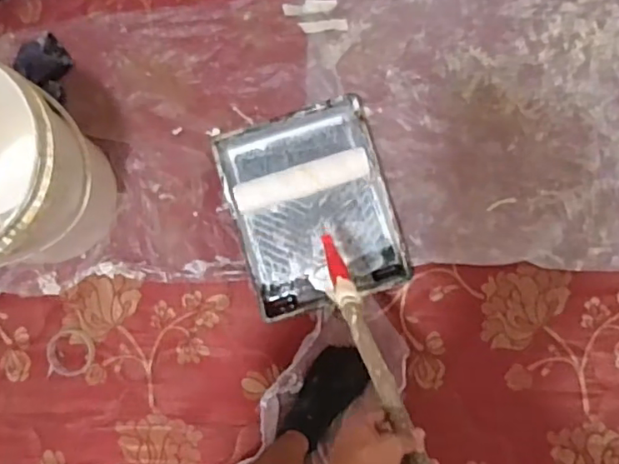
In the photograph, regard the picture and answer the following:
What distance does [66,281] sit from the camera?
3.400 feet

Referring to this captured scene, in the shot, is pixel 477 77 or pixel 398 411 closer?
pixel 398 411

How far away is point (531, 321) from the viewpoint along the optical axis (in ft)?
3.333

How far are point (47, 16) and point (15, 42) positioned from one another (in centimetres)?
8.4

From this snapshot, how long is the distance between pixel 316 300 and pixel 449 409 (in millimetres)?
303

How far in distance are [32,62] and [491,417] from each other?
1.087 metres

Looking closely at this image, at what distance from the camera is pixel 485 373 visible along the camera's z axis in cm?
100.5

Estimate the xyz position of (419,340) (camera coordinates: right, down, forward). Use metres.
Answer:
(0.196, 0.195, 1.028)

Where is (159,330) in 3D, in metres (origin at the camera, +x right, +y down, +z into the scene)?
(-0.285, 0.185, 1.042)

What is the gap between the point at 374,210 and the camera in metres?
1.018

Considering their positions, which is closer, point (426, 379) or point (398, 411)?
point (398, 411)

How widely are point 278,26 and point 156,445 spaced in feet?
2.708

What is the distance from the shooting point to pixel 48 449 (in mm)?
1008

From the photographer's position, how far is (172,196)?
1.047 m

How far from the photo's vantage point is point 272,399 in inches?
40.75

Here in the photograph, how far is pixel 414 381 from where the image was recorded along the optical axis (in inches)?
40.20

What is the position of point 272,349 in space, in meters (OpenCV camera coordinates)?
(-0.072, 0.224, 1.070)

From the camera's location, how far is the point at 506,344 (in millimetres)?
1003

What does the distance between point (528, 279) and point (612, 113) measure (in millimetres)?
328

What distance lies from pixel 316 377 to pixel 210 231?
0.335 meters
